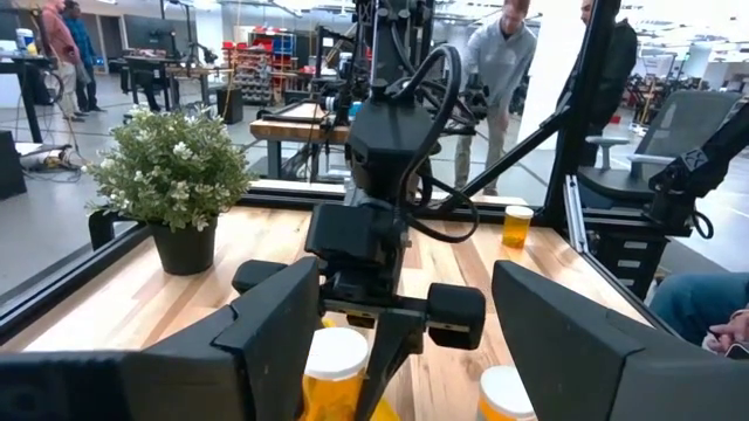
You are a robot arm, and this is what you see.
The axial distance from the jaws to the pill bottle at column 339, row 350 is 10 cm.
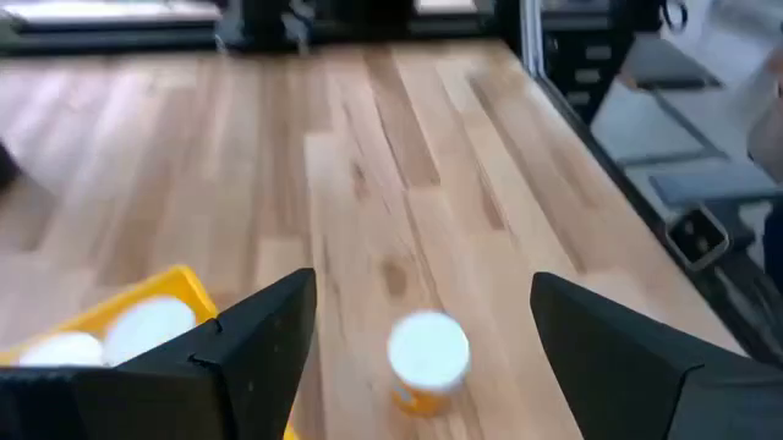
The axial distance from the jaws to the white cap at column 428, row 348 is 8 cm.
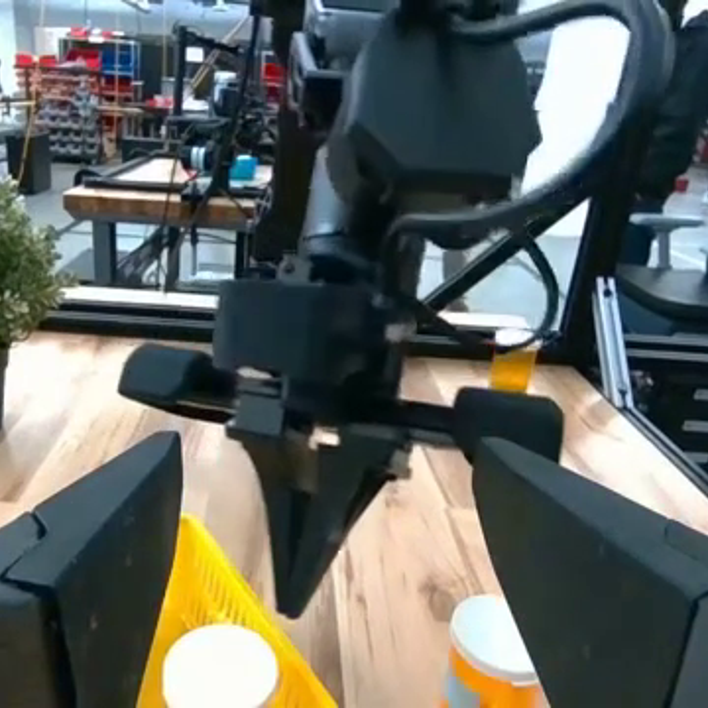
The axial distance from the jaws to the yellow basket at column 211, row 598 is 17 cm.
